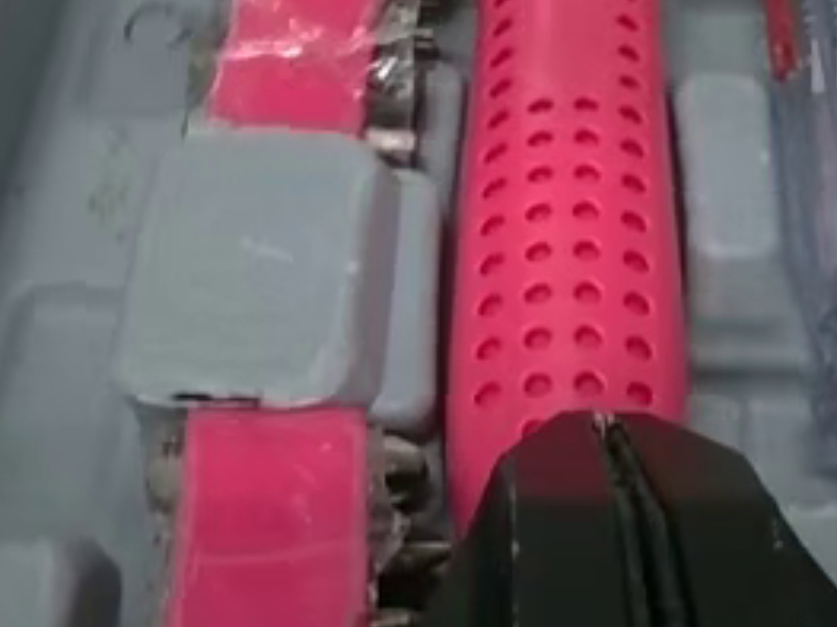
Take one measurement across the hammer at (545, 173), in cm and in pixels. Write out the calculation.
Actual size ≈ 2.1 cm
Opposite edges: (463, 173), (673, 173)
Size in the image = 673 − 463 = 210 px
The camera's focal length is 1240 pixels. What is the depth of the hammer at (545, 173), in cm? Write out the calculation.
Distance from the camera = focal length × actual size / size in the image = 1240 × 2.1 / 210 = 12.4 cm
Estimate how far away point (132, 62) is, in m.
0.148
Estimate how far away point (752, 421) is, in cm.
11.6
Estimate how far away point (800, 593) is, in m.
0.070
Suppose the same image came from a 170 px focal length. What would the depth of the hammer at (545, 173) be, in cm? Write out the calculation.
Distance from the camera = focal length × actual size / size in the image = 170 × 2.1 / 210 = 1.7 cm
